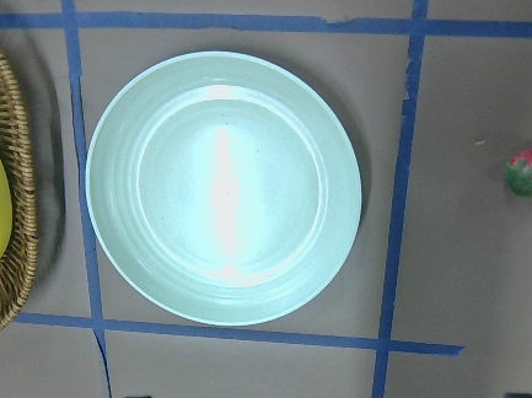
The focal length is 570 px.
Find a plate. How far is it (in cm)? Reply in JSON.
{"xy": [224, 172], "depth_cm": 41.8}
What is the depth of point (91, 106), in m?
0.42
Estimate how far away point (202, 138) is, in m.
0.41
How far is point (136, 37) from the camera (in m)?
0.40
